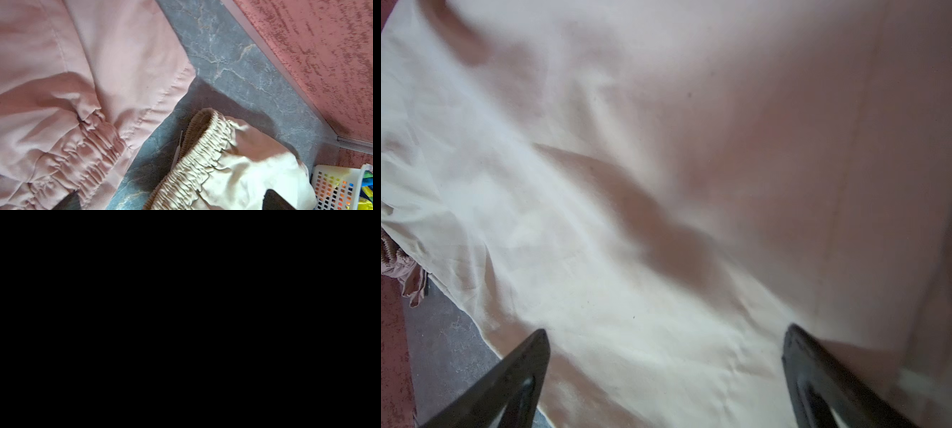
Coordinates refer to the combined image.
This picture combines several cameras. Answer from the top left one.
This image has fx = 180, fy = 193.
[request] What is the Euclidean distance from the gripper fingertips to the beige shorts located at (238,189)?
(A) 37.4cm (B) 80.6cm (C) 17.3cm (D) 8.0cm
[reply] C
